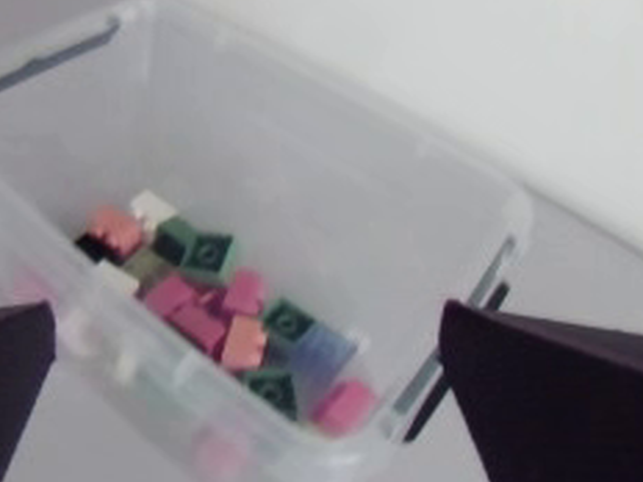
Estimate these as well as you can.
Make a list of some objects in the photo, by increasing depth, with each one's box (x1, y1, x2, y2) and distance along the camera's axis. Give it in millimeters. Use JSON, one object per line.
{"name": "pink toy block", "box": [313, 380, 377, 438], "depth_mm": 353}
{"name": "pink toy block", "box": [219, 316, 266, 371], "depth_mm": 378}
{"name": "blue toy block", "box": [285, 324, 355, 404], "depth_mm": 386}
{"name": "pink toy block", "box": [169, 305, 227, 355], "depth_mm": 388}
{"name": "pink toy block", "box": [141, 274, 197, 319], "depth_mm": 403}
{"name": "pink toy block", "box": [219, 269, 266, 316], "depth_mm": 411}
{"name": "dark green toy block", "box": [180, 233, 236, 288], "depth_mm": 415}
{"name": "dark green toy block", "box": [150, 216, 200, 266], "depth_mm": 439}
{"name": "pink toy block", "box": [89, 205, 144, 258], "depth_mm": 441}

